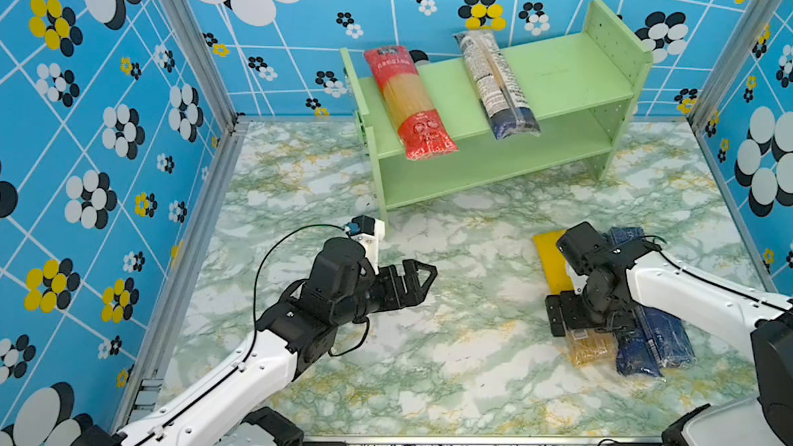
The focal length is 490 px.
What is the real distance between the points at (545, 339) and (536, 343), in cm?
1.9
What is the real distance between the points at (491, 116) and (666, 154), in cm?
55.8
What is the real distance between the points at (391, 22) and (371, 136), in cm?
40.6
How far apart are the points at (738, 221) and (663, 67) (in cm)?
38.2
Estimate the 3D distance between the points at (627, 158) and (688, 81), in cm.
24.3
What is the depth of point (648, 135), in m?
1.194
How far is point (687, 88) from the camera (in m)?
1.194
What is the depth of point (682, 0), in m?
1.014
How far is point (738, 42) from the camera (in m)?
1.052
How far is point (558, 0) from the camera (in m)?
1.020
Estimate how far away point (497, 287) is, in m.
0.946
